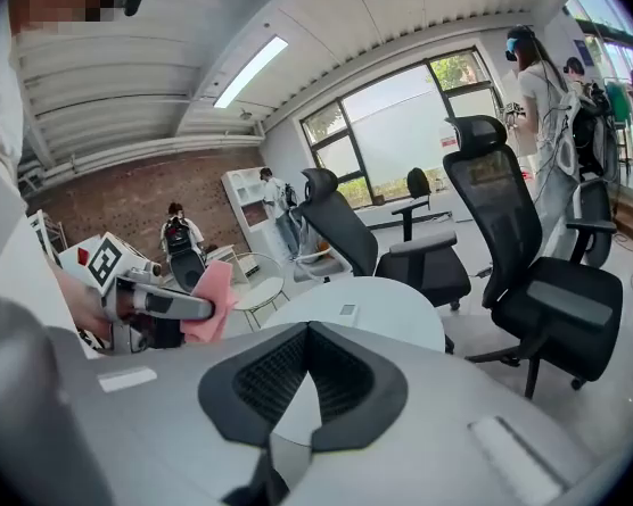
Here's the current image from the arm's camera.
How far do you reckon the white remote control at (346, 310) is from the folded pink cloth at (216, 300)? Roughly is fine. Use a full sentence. The estimated distance from the folded pink cloth at (216, 300) to the white remote control at (346, 310) is 0.3 meters.
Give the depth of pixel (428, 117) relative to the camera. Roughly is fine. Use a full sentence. From the look of it, pixel (428, 117) is 2.0 meters from the camera.
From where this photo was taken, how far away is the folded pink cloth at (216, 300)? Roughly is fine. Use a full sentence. The estimated depth of the folded pink cloth at (216, 300) from the camera is 0.2 meters.
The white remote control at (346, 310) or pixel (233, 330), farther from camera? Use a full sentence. Of the white remote control at (346, 310) and pixel (233, 330), the one sitting further away is pixel (233, 330).
